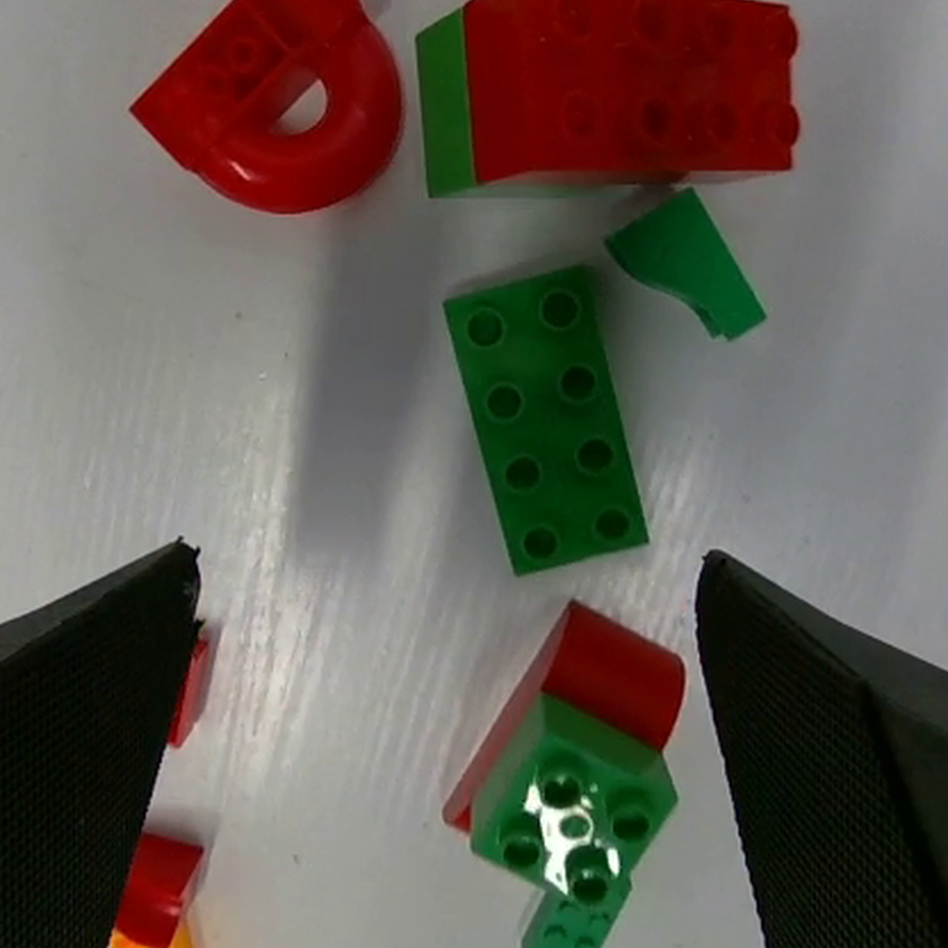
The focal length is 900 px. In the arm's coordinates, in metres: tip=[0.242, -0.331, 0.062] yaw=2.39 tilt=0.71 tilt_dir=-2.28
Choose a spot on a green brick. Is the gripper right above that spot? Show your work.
Green brick: at (529, 345)
Spot straight below the gripper: (462, 493)
Gap right in the picture ≈ 0.015 m
Gap up in the picture ≈ 0.034 m
Picture right, in the arm's axes = (cos(yaw), sin(yaw)) = (cos(2.39), sin(2.39)) = (-0.731, 0.683)
Picture up, in the arm's axes = (-sin(yaw), cos(yaw)) = (-0.683, -0.731)
Move = gap right · picture right + gap up · picture up = 0.015 · (-0.731, 0.683) + 0.034 · (-0.683, -0.731) = (-0.034, -0.015) m
Goal = tip + move = (0.242, -0.331) + (-0.034, -0.015) = (0.208, -0.346) m
Distance to move = √((-0.034)² + (-0.015)²) = 0.037 m
Lined up (within 0.02 m)? 0.037 ≥ 0.02, so no
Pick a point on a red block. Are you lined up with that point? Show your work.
Red block: at (605, 83)
Spot straight below the gripper: (462, 493)
Gap right in the picture ≈ 0.026 m
Gap up in the picture ≈ 0.080 m
Picture right, in the arm's axes = (cos(yaw), sin(yaw)) = (cos(2.39), sin(2.39)) = (-0.731, 0.683)
Picture up, in the arm's axes = (-sin(yaw), cos(yaw)) = (-0.683, -0.731)
Move = gap right · picture right + gap up · picture up = 0.026 · (-0.731, 0.683) + 0.080 · (-0.683, -0.731) = (-0.074, -0.041) m
Goal = tip + move = (0.242, -0.331) + (-0.074, -0.041) = (0.168, -0.372) m
Distance to move = √((-0.074)² + (-0.041)²) = 0.085 m
Lined up (within 0.02 m)? 0.085 ≥ 0.02, so no
